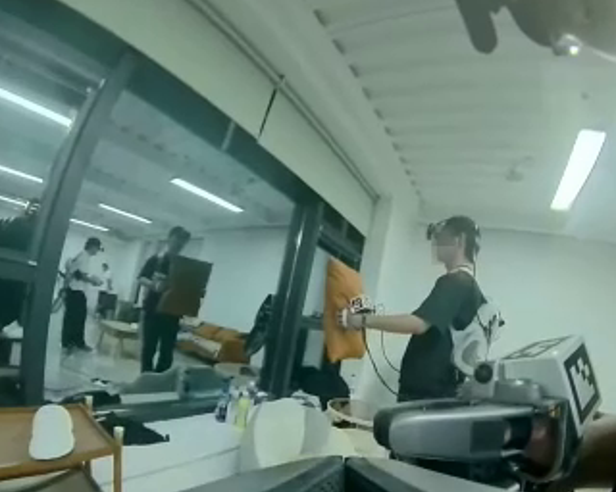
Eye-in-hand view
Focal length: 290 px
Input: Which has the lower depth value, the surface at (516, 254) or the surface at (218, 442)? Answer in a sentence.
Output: Looking at the surface at (516, 254) and the surface at (218, 442), what sits nearer the lens is the surface at (218, 442).
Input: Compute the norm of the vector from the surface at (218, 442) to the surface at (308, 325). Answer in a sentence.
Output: The actual distance between the surface at (218, 442) and the surface at (308, 325) is close to 1.4 metres.
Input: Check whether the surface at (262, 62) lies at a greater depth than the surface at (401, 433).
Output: Yes.
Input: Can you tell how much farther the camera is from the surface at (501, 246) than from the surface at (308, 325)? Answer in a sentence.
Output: Compared with the surface at (308, 325), the surface at (501, 246) is farther from the lens by 0.8 metres.
